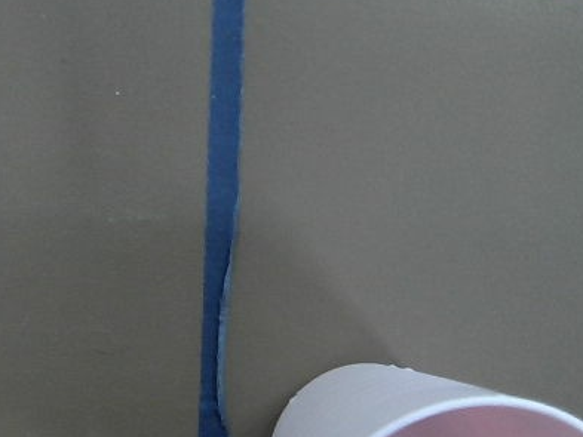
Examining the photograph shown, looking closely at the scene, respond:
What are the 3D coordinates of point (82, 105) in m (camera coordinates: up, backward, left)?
(0.034, -0.201, 0.062)

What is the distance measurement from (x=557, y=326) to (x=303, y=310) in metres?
0.083

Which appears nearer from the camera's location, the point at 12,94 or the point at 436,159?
the point at 12,94

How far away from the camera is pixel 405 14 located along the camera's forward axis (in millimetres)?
219

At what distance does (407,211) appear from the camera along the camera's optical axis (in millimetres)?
219

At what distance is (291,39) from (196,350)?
0.327 feet

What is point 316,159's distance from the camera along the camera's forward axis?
21.4 centimetres

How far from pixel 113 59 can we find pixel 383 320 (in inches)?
4.52

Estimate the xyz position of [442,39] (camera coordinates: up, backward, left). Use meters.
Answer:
(0.057, -0.221, -0.048)

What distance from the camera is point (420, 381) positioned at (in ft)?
0.631

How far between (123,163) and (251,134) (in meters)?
0.040

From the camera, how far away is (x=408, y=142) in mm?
219

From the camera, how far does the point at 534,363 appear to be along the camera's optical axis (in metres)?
0.226

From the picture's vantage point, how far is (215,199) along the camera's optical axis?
0.208m

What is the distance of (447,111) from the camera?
0.221m

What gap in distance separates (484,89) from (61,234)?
139 millimetres

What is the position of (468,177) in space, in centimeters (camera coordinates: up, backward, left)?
(1.3, -22.2, -5.6)

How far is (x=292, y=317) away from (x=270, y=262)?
0.018 meters

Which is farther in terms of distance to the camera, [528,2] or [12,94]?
[528,2]

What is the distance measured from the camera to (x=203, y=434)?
0.679 ft
